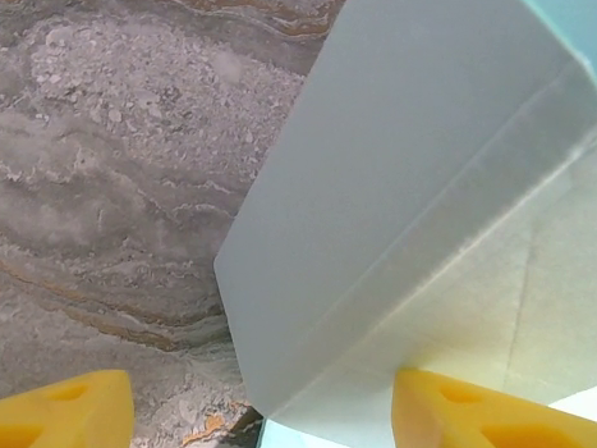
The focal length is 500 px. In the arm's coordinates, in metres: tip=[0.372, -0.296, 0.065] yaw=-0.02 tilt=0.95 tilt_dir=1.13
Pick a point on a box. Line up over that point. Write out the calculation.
Box: at (416, 196)
Going straight down, the gripper lands at: (171, 402)
Error right in the image ≈ 0.000 m
Error up in the image ≈ 0.026 m
Image right, in the arm's axes = (cos(yaw), sin(yaw)) = (cos(-0.02), sin(-0.02)) = (1.000, -0.020)
Image up, in the arm's axes = (-sin(yaw), cos(yaw)) = (0.020, 1.000)
Move = error right × image right + error up × image up = 0.000 × (1.000, -0.020) + 0.026 × (0.020, 1.000) = (0.001, 0.026) m
New position = tip + move = (0.372, -0.296) + (0.001, 0.026) = (0.373, -0.270) m
Distance to move = √(0.001² + 0.026²) = 0.026 m
Lined up before the move (within 0.02 m)? 0.026 ≥ 0.02, so no
